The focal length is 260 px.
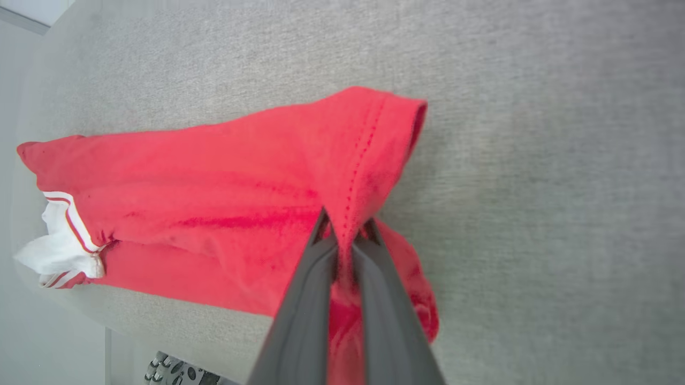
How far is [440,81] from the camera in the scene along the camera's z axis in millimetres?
137

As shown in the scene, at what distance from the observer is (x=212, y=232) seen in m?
0.185

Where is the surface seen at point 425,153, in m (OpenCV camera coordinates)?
(0.044, -0.019, 0.139)

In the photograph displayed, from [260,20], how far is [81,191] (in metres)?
0.264

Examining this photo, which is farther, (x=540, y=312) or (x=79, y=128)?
(x=79, y=128)

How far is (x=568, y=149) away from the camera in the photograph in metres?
0.115

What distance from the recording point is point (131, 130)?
24.9 centimetres

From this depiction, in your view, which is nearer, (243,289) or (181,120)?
(243,289)

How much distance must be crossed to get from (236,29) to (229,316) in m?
0.222

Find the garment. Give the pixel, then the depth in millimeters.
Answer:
(225, 203), 182 millimeters

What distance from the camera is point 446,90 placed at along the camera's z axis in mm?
136

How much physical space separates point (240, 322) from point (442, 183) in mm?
175

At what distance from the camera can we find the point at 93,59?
30.4 cm

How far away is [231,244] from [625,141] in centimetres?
21.6

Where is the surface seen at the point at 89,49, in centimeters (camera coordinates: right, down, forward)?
(-31.9, -17.8, 31.5)

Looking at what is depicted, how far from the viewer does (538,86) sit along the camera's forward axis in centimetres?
12.0

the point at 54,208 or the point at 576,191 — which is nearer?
the point at 576,191

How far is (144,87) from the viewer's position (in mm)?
245
